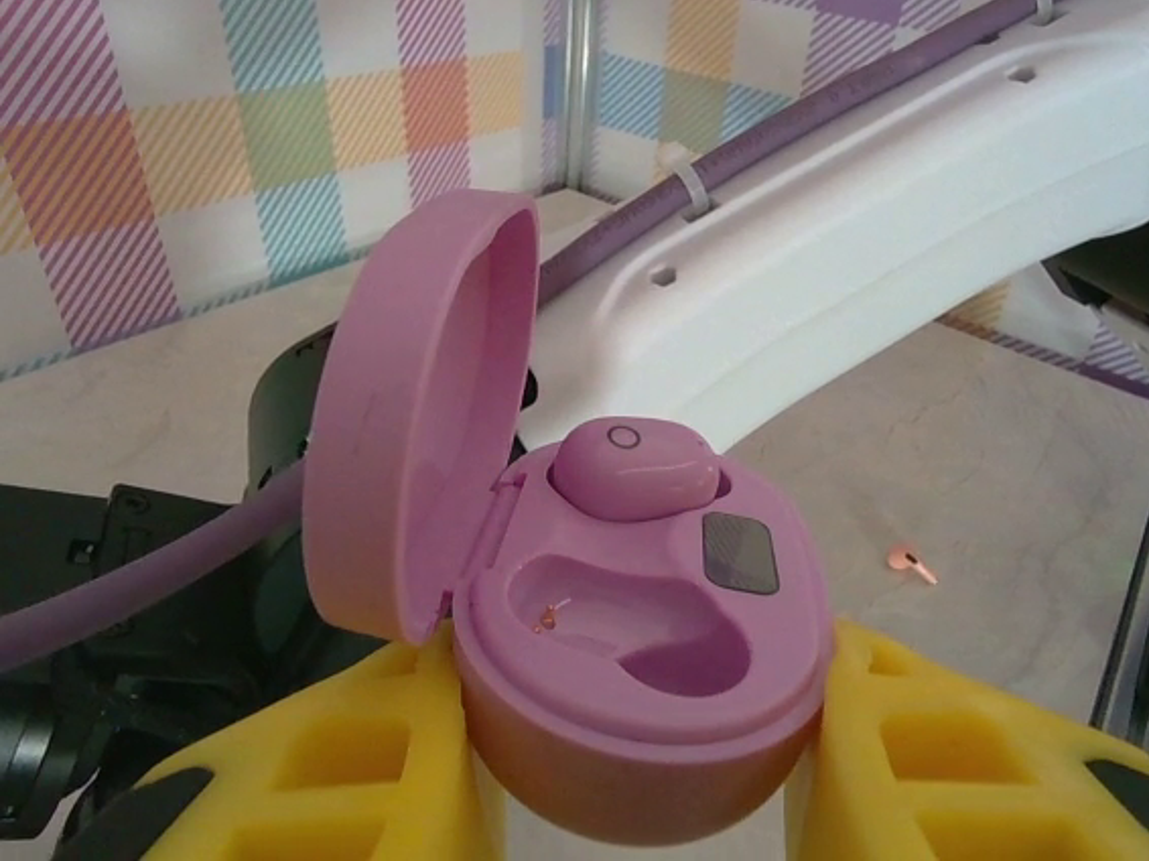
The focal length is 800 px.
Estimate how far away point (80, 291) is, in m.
0.625
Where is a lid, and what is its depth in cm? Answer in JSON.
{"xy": [427, 368], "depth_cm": 5.9}
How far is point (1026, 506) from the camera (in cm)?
55.9
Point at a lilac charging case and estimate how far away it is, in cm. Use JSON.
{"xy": [670, 648], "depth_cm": 8.1}
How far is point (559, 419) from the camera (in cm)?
15.5
